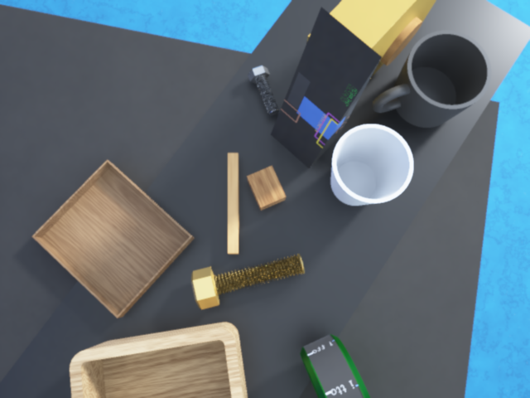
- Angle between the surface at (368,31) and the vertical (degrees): 90 degrees
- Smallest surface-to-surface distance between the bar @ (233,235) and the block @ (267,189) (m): 0.009 meters
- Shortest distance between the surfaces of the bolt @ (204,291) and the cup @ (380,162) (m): 0.066 meters
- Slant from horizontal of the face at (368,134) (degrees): 82 degrees
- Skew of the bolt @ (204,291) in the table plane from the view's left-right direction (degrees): 14 degrees
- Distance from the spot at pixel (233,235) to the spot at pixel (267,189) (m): 0.055 meters
